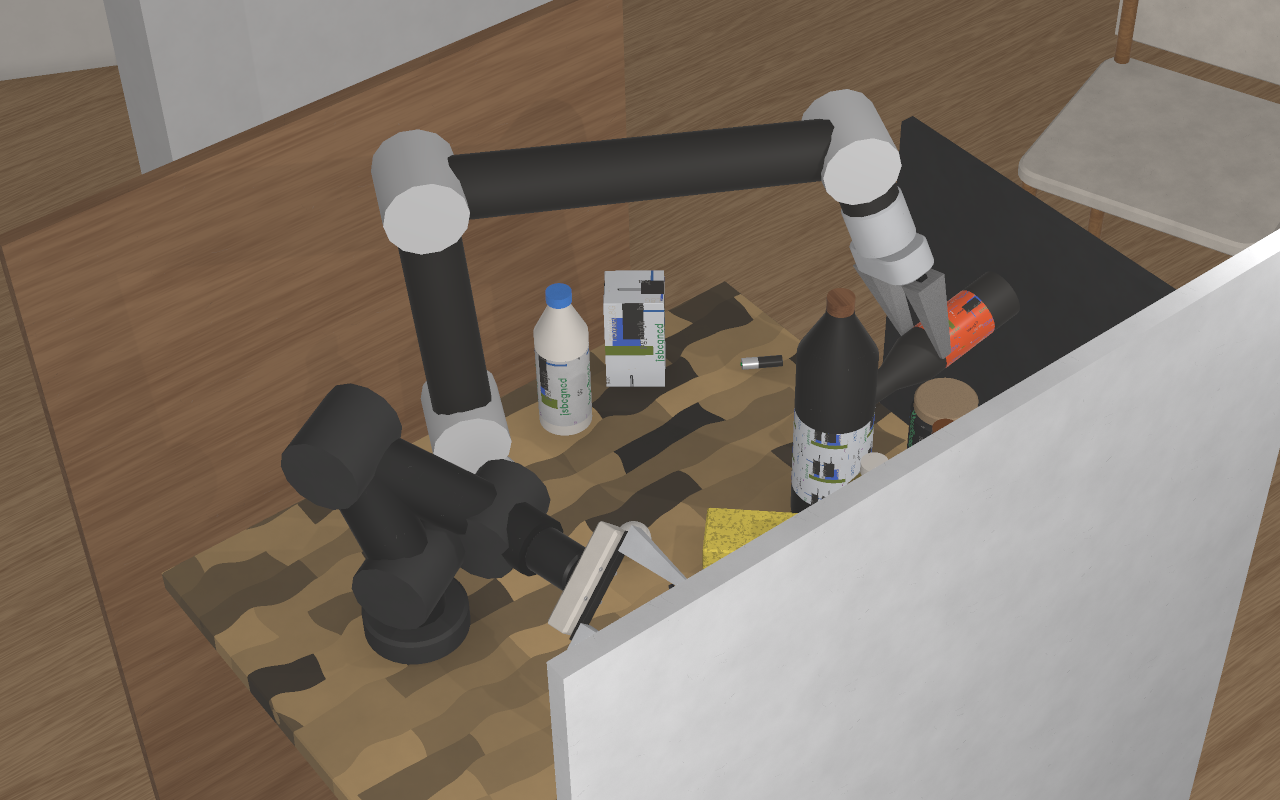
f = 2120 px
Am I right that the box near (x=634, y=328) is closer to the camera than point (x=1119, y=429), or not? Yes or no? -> No.
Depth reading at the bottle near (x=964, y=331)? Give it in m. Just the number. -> 2.42
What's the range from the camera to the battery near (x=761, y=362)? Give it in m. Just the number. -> 2.59
